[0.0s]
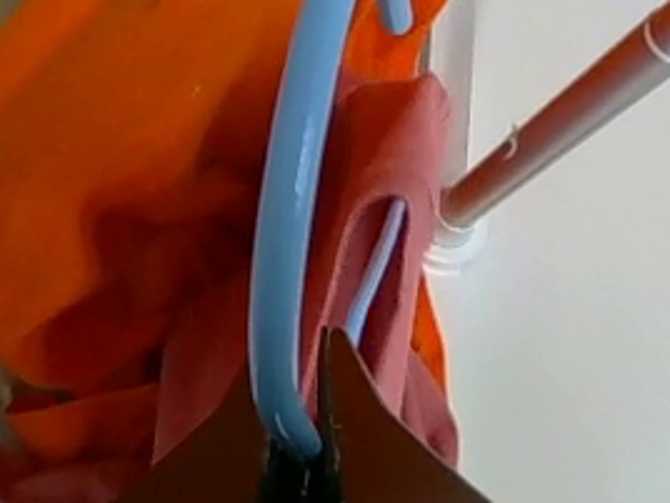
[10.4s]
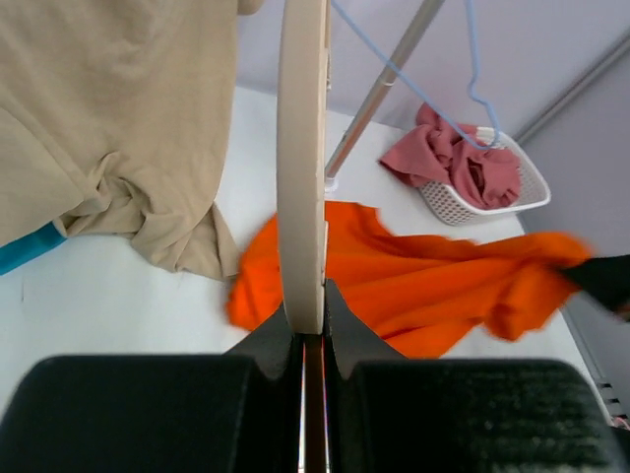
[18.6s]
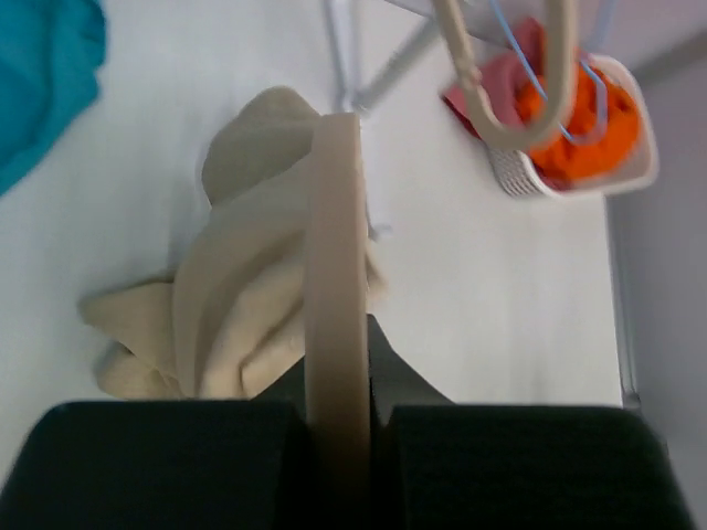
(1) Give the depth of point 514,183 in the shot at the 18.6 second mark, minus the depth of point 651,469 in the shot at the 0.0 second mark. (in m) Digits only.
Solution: 0.091
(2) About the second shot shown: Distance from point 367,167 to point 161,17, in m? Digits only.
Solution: 0.513
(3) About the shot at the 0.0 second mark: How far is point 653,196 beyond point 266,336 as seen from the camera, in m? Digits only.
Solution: 0.560
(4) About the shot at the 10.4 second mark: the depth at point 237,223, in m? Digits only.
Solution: 0.624
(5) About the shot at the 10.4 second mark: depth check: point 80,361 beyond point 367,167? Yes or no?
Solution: no
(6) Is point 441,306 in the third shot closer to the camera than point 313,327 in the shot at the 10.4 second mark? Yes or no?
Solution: no
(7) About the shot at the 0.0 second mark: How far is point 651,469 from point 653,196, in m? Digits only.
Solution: 0.180
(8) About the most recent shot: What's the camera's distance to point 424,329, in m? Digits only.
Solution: 0.616
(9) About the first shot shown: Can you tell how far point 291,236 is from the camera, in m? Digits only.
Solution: 0.093
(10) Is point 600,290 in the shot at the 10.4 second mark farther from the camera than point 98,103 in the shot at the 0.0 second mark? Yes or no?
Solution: yes
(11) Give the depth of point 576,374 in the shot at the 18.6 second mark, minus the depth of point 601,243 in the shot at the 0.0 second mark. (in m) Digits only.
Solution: 0.105
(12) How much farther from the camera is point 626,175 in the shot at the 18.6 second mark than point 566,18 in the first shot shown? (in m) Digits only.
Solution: 0.120
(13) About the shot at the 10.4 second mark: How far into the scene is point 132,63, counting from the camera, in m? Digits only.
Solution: 0.418
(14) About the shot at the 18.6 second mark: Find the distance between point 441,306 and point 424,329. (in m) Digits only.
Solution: 0.046
